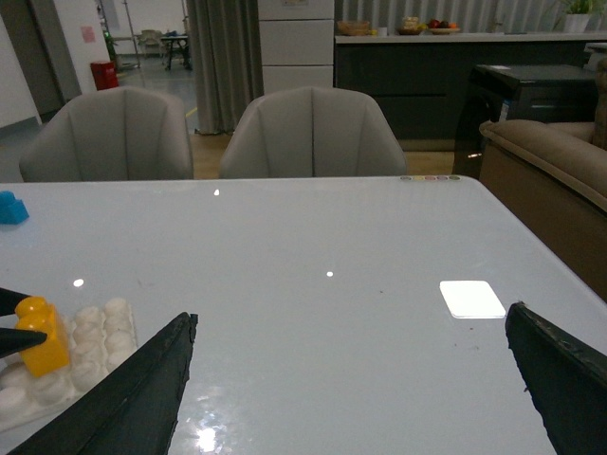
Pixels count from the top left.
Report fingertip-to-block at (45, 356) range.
0.379 m
